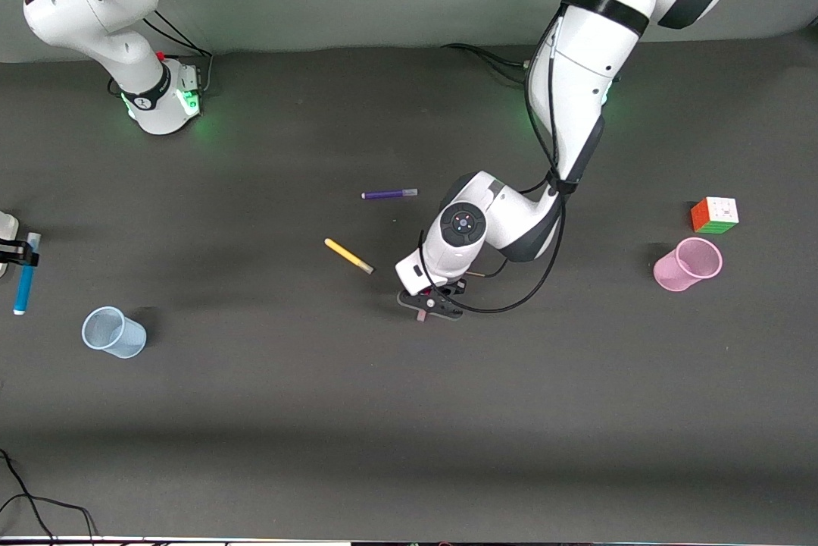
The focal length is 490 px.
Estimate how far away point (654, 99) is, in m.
1.241
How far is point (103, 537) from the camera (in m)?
0.953
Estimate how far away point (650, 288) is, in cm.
107.1
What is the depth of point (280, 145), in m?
1.244
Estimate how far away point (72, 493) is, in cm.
97.5
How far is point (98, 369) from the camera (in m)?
1.056
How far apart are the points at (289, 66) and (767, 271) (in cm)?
122.7
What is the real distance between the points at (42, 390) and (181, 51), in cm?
93.2
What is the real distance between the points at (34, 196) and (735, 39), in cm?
183.4
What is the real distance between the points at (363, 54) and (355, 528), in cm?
113.1
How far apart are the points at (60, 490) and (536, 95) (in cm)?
111.2
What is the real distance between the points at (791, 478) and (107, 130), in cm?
168.3
